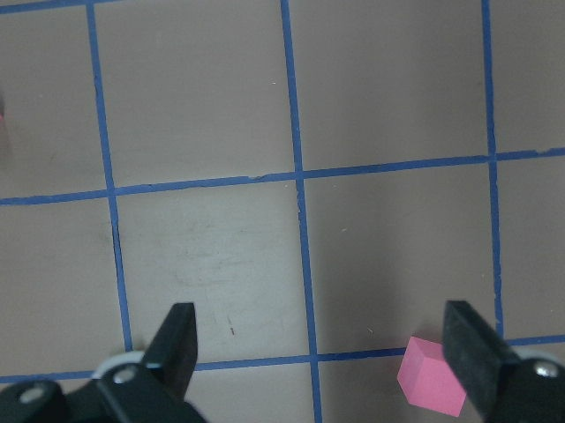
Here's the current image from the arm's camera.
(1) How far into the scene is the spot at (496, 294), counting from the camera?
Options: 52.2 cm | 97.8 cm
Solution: 52.2 cm
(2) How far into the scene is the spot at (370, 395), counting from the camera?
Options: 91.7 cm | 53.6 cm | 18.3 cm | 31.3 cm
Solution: 53.6 cm
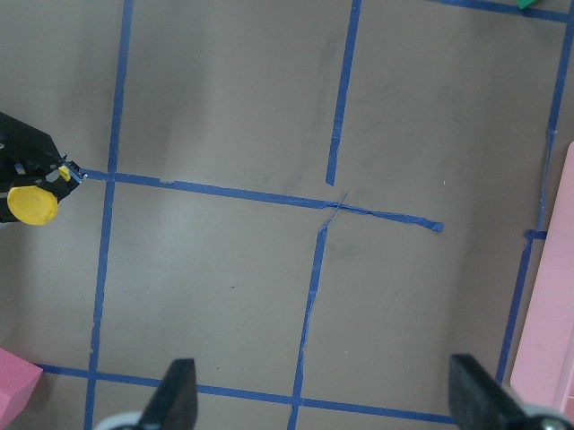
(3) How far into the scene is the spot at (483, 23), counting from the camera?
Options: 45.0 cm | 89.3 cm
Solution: 45.0 cm
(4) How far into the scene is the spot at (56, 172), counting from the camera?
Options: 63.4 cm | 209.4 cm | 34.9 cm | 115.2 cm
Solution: 34.9 cm
